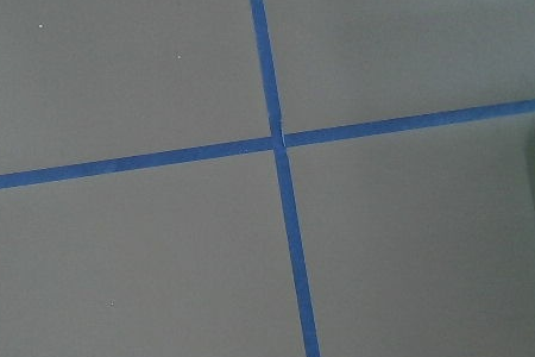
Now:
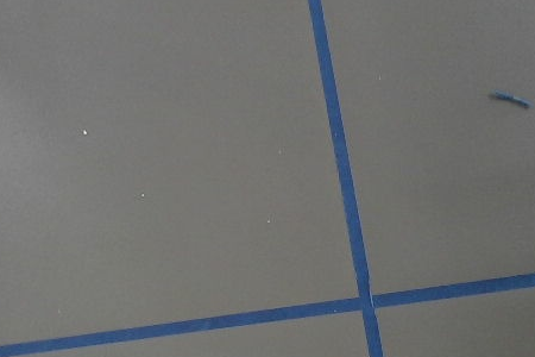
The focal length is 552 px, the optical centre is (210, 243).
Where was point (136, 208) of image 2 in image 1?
[32, 41]
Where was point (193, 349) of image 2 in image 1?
[97, 192]
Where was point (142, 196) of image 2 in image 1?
[39, 28]
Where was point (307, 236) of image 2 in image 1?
[219, 73]
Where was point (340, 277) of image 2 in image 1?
[253, 116]
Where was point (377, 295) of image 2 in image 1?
[289, 134]
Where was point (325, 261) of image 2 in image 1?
[237, 99]
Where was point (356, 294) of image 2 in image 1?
[268, 133]
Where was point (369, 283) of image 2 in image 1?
[281, 123]
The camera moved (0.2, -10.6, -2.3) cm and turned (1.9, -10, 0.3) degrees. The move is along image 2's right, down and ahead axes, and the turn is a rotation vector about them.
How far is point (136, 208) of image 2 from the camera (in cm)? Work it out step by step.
Match in image 1: (32, 41)
Lens distortion: small
With the camera's turn undone = (32, 41) rotated by (-1.9, 10, -0.3) degrees = (134, 70)
Parallax in y = 70 - 208 = -138 px
Pixels from centre = 70 - 243 = -173 px
Depth = (focal length * move down - pixels from centre * move ahead) / parallax = (552 * (-10.6) - (-173) * (-2.3)) / (-138) = (-5851.2 - 397.9) / (-138) = -6249.1 / (-138) = 45.3 cm
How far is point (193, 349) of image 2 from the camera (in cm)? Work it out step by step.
Match in image 1: (97, 192)
Lens distortion: small
With the camera's turn undone = (97, 192) rotated by (-1.9, 10, -0.3) degrees = (195, 212)
Parallax in y = 212 - 349 = -137 px
Pixels from centre = 212 - 243 = -31 px
Depth = (focal length * move down - pixels from centre * move ahead) / parallax = (552 * (-10.6) - (-31) * (-2.3)) / (-137) = (-5851.2 - 71.3) / (-137) = -5922.5 / (-137) = 43.2 cm
